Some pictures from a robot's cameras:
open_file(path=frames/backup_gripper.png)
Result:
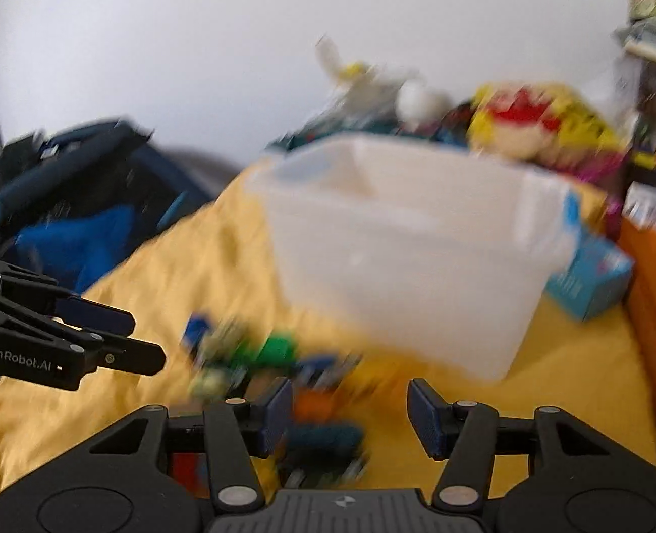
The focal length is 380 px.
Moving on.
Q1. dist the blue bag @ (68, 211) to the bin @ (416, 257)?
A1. about 0.744 m

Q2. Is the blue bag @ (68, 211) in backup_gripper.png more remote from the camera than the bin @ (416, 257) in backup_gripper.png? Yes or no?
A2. yes

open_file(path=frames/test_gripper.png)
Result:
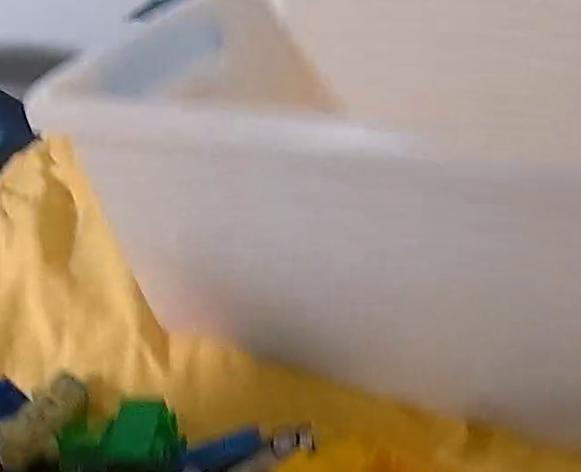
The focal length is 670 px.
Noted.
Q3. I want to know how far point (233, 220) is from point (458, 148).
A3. about 0.106 m

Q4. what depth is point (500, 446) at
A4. about 0.244 m

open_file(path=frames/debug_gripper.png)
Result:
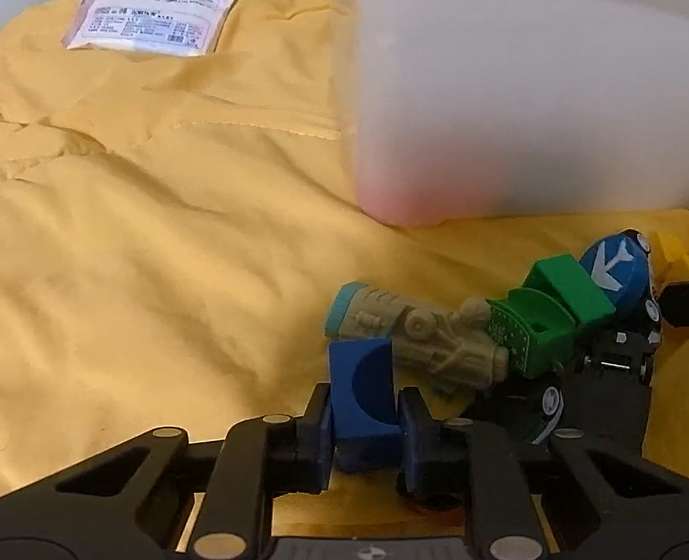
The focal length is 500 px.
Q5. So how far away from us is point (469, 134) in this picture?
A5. about 0.186 m

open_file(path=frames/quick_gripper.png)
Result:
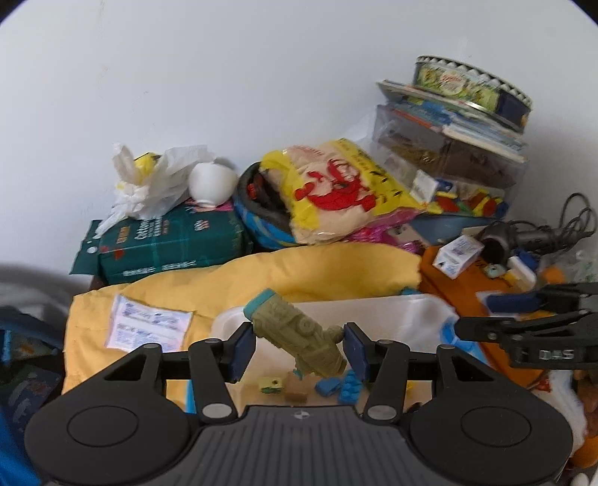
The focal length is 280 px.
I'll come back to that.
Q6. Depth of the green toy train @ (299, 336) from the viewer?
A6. about 0.140 m

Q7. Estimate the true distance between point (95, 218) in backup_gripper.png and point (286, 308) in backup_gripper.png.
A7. about 0.531 m

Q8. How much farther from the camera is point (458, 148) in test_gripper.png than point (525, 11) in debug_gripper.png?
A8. 0.032 m

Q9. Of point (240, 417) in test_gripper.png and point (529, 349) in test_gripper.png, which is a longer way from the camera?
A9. point (240, 417) in test_gripper.png

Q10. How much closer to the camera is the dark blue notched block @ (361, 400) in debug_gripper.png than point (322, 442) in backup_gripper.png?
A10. 0.100 m

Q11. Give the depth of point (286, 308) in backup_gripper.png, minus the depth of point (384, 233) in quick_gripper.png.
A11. -0.168 m

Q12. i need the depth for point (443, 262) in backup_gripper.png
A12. about 0.251 m

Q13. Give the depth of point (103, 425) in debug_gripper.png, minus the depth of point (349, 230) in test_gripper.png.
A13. -0.065 m

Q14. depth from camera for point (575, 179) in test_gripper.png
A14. about 0.158 m

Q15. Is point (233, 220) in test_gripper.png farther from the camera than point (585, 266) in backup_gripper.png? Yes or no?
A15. no

